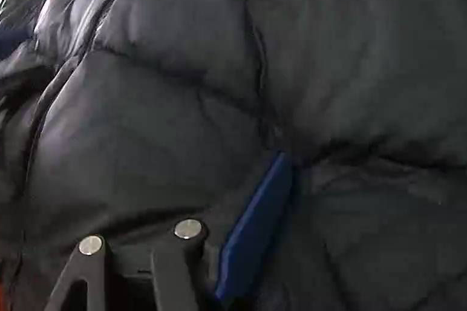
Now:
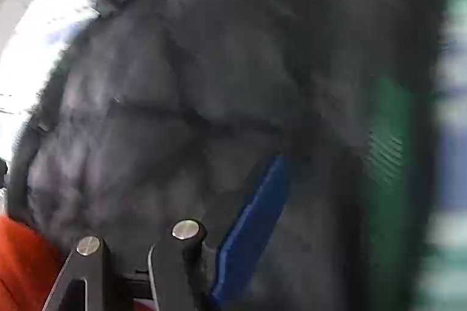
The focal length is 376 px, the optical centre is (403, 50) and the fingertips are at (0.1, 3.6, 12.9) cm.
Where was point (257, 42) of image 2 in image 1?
out of view
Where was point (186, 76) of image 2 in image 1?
[257, 13]
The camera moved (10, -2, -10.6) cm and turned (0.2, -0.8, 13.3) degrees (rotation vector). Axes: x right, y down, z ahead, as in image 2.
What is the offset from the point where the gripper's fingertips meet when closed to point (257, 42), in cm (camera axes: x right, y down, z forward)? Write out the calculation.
Same point in image 1: out of view, so can't triangulate
Depth ≈ 23.1 cm
Right of the camera ≈ -9.4 cm
Down from the camera ≈ -0.6 cm
From the fingertips = (right, down, depth) − fingertips = (-9.4, -0.6, 23.1) − (0.1, 3.6, 12.9) = (-9.5, -4.2, 10.2) cm
Is that point where the fingertips would close? no
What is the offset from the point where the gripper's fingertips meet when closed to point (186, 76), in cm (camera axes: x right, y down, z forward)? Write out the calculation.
Same point in image 1: (257, 13)
Lens distortion: too large to triangulate
Depth ≈ 22.8 cm
Right of the camera ≈ -15.0 cm
Down from the camera ≈ 1.8 cm
From the fingertips = (right, down, depth) − fingertips = (-15.0, 1.8, 22.8) − (0.1, 3.6, 12.9) = (-15.1, -1.8, 9.9) cm
Is that point where the fingertips would close? no
